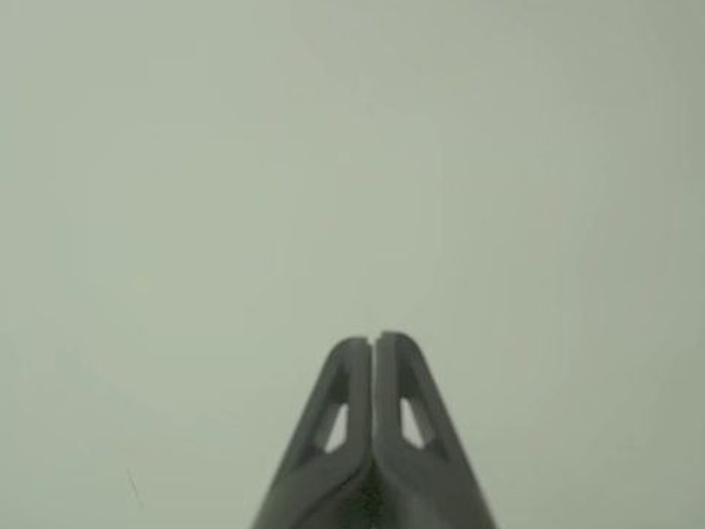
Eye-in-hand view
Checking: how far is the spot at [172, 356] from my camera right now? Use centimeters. 80.2 cm
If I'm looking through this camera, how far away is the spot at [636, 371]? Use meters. 0.789 m
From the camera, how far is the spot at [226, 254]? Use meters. 0.765 m
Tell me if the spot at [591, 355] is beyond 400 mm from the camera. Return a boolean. true
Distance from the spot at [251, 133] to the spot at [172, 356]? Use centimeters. 25.8 cm
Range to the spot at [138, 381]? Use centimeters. 81.2 cm
